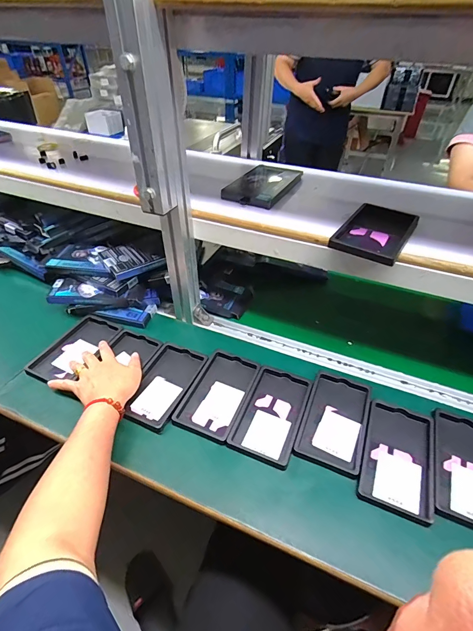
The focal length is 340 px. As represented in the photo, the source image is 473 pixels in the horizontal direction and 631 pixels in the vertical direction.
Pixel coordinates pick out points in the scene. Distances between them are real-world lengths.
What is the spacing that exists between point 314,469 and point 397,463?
0.120 m

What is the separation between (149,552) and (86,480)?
29.73 inches

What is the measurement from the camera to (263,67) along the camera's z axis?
2.224 feet

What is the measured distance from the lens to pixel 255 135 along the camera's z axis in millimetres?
766

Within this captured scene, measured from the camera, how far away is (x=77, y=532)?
0.339 metres

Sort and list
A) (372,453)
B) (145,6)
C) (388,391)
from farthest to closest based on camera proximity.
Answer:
(388,391), (372,453), (145,6)

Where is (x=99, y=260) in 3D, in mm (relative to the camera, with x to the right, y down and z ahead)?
(-289, -115, 706)

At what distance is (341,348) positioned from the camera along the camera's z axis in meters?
0.649

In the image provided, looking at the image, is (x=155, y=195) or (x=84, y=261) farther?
(x=84, y=261)

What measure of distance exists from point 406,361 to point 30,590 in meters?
0.602

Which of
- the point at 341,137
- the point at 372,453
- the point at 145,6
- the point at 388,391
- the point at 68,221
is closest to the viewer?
the point at 145,6

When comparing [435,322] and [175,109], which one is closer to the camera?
[175,109]

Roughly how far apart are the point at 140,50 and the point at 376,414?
1.912 feet

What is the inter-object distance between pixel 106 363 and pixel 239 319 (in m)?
0.270

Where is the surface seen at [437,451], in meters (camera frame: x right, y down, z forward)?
(0.293, 0.199, 0.489)

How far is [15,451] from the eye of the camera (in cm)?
85.7

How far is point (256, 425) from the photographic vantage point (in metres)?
0.523

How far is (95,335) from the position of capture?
2.159 feet

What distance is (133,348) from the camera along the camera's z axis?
63.3 cm

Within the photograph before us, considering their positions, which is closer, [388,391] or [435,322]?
[388,391]

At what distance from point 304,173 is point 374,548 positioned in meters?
0.648

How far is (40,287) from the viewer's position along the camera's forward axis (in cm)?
80.6

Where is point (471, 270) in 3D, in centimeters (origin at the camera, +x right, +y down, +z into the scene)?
(31.4, -6.0, 44.8)
